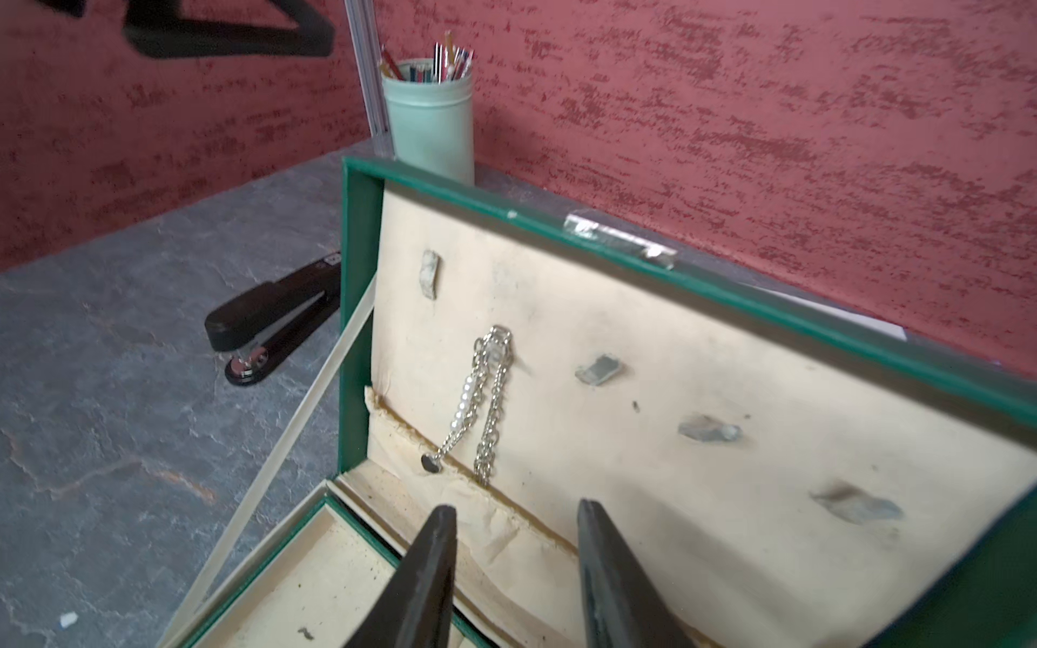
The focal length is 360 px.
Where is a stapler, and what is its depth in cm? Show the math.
Position in the image: (261, 306)
Edge pixels: (266, 282), (298, 345)
Span in pixels = √((298 - 266)² + (345 - 282)²) = 71 px
Actual span ≈ 6.0 cm
Depth = focal length × actual span / span in pixels = 360 × 6.0 / 71 = 30.4 cm
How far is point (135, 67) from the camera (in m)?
0.451
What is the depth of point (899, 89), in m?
0.333
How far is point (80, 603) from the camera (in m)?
0.210
